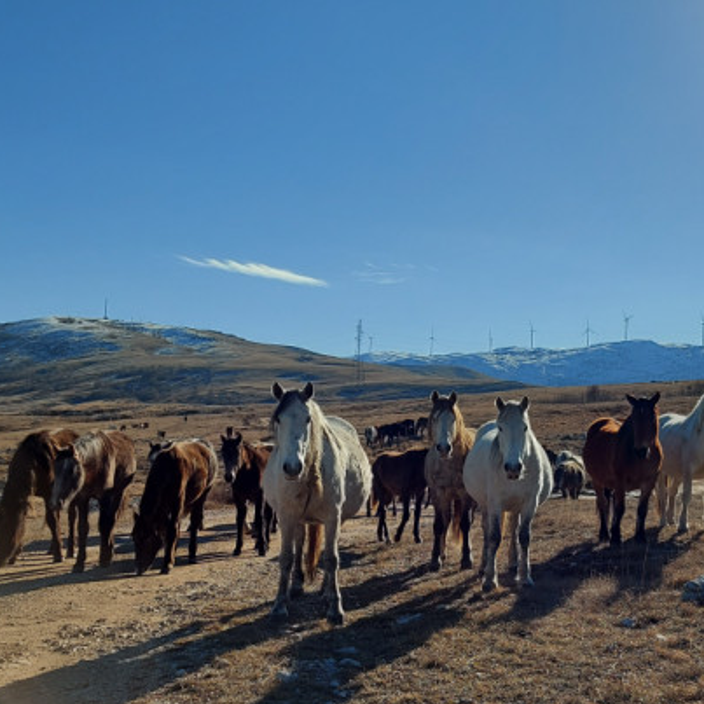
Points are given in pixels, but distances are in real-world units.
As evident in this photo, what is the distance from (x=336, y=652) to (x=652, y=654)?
325 centimetres

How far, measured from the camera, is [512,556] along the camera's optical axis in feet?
36.5

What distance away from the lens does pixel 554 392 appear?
69827 mm

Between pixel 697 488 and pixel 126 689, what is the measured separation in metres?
17.5

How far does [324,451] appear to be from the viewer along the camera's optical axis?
945 cm

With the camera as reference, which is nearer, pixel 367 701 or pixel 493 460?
pixel 367 701

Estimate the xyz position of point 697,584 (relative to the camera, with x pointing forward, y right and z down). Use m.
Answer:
(8.74, 4.32, 2.90)

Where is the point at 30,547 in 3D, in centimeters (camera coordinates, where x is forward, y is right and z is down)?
(1668, -722, 441)

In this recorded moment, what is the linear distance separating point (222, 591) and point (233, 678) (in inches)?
164

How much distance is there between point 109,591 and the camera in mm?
11426

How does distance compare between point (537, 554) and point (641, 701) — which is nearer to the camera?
point (641, 701)

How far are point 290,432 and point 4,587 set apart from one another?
22.2ft

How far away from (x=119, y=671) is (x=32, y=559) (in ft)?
27.0

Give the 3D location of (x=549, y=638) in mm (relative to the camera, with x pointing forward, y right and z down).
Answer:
(7735, 2155, 3110)

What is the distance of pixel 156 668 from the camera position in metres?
7.74

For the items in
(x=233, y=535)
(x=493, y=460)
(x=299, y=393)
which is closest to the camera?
(x=299, y=393)

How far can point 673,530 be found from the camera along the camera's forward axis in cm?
1359

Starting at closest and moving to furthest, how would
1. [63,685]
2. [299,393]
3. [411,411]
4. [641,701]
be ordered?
[641,701] < [63,685] < [299,393] < [411,411]

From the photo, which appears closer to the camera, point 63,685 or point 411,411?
point 63,685

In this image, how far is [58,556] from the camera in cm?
1432

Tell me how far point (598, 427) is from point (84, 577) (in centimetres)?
991

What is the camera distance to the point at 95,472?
45.3 feet

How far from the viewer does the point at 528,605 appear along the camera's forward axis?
359 inches
